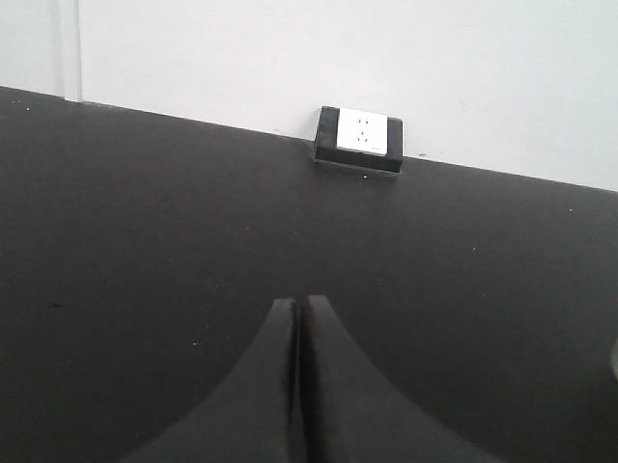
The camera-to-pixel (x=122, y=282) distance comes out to 45 centimetres.
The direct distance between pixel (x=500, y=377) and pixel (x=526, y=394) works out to 2 centimetres.
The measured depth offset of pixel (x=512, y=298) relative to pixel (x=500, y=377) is 11 centimetres.
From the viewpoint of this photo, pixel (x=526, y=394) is 41 centimetres away.
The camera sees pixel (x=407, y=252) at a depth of 58 centimetres.
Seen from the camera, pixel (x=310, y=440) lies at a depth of 10 centimetres.
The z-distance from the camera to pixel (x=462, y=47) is 78 centimetres.
